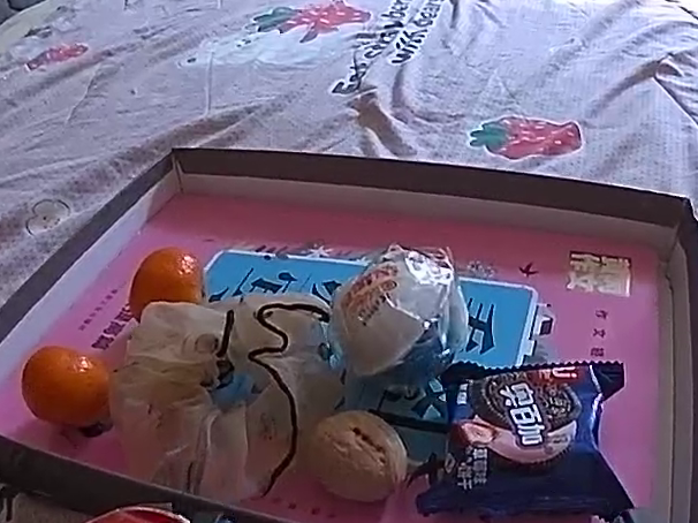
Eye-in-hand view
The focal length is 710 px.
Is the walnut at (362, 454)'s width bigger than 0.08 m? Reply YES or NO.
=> NO
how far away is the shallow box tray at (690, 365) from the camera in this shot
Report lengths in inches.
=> around 10.8 in
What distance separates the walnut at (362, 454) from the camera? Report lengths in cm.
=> around 22.8 cm
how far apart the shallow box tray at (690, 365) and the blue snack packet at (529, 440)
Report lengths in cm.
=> around 9.2 cm
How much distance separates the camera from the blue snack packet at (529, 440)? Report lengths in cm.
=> around 22.5 cm
